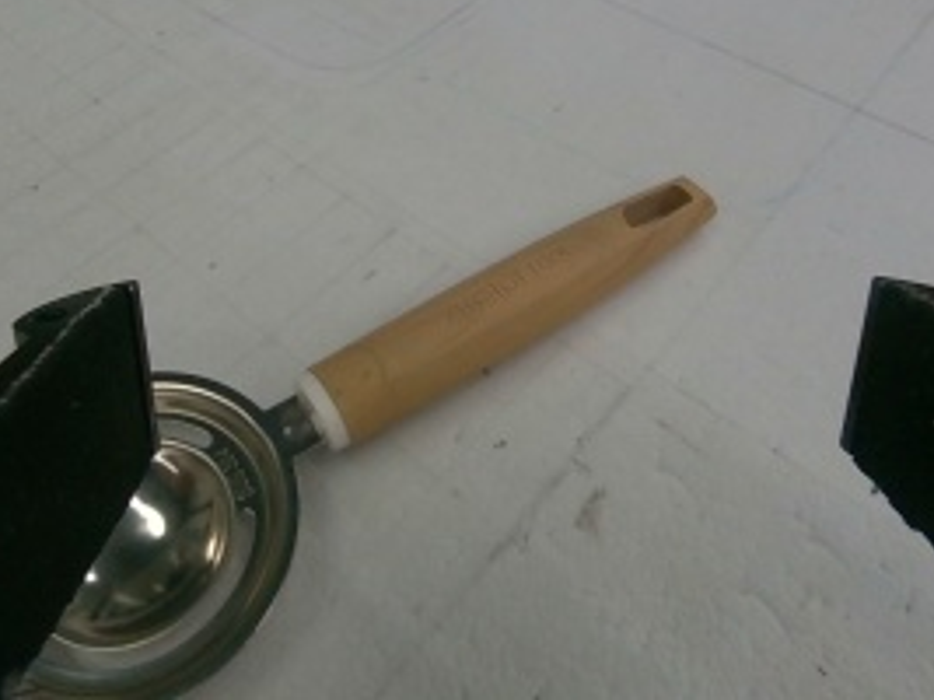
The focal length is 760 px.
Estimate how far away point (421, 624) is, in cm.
15.1
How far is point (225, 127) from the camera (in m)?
0.244
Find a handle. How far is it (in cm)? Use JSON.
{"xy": [515, 309], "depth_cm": 18.1}
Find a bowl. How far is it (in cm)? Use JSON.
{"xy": [155, 551], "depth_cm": 14.9}
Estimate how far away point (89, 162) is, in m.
0.237
